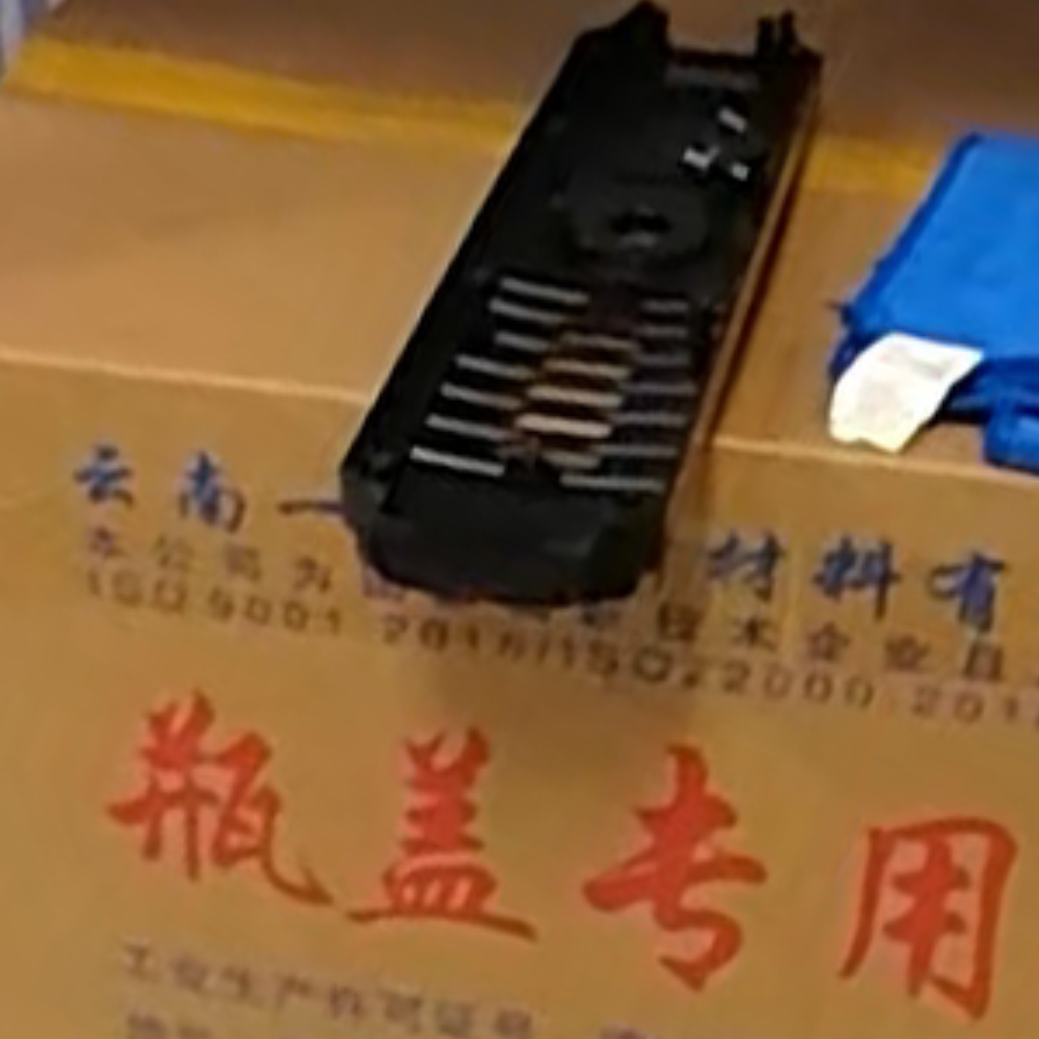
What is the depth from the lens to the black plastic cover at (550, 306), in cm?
81.5
